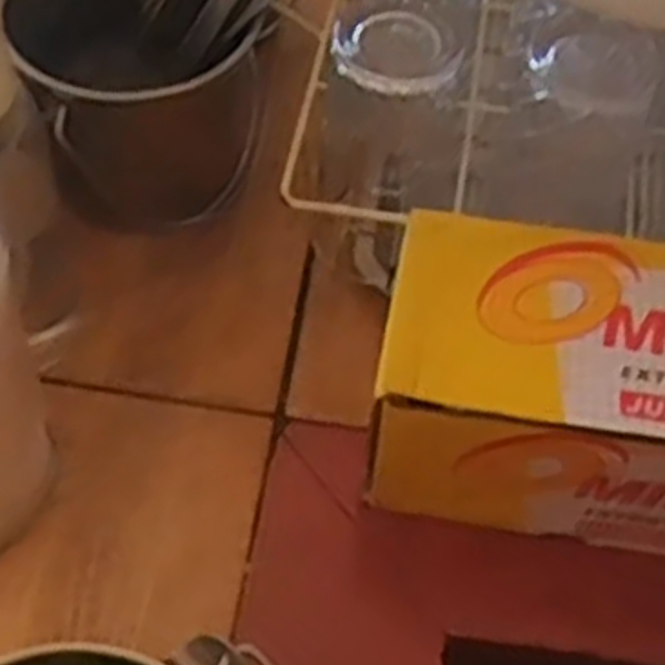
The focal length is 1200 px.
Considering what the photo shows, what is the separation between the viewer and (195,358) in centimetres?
62.9

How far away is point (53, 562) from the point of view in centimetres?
57.3

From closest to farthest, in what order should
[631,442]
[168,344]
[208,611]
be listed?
[631,442] < [208,611] < [168,344]

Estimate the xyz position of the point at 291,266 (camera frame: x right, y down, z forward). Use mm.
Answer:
(-23, -38, 678)

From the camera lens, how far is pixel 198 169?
24.37 inches

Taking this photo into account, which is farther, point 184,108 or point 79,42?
point 79,42

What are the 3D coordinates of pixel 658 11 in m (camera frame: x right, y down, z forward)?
(0.148, -0.145, 0.533)

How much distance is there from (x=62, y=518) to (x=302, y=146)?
0.713 feet

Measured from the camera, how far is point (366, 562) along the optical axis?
581 millimetres

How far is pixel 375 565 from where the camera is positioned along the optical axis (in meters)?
0.581

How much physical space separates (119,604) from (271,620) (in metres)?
0.070

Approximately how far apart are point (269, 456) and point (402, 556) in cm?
8.1

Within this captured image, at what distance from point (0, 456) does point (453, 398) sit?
0.199m

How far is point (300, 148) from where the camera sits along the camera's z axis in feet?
2.007

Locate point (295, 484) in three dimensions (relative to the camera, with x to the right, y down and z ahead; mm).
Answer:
(-18, 73, 599)

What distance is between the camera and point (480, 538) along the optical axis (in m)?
0.588

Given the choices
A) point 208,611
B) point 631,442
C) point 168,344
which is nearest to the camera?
point 631,442

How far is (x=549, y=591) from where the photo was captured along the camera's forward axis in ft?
1.900

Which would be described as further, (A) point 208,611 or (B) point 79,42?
(B) point 79,42

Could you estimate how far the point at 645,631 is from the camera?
22.59 inches

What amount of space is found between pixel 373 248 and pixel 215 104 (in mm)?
116

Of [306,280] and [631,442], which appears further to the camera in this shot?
[306,280]

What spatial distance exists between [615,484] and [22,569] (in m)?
0.273
